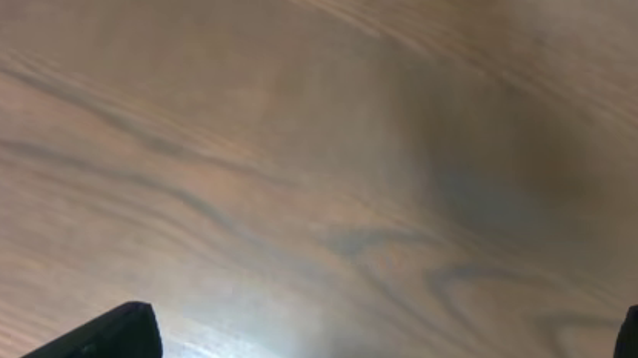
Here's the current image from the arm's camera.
The spot at (163, 177) is at a depth of 49.9 centimetres.
Relative to the camera, the spot at (309, 79) sits at a depth of 51.9 centimetres.
Between the spot at (36, 175) and the spot at (33, 338), the distance is 14.6 centimetres.
Looking through the camera, the spot at (485, 298) is about 46.0 centimetres away.
